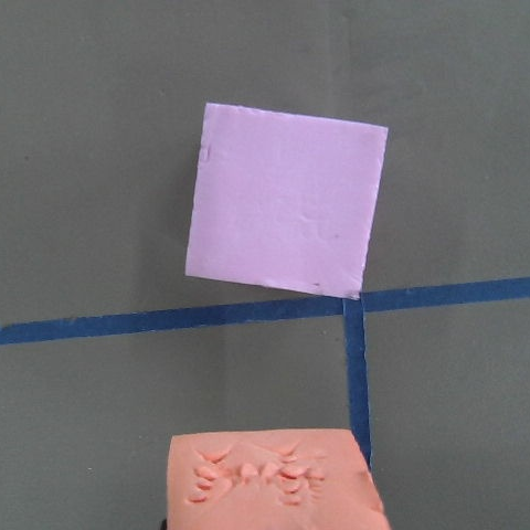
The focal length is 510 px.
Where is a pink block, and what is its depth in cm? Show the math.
Position in the image: (286, 190)
Endpoints: (195, 188), (372, 213)
Size in pixels = √((372 − 195)² + (213 − 188)²) = 179 px
Real size ≈ 6.1 cm
Distance from the camera = focal length × real size ÷ size in pixels = 510 × 6.1 ÷ 179 = 17.4 cm
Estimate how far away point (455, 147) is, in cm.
23.0
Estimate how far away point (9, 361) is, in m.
0.24
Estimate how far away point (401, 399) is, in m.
0.25
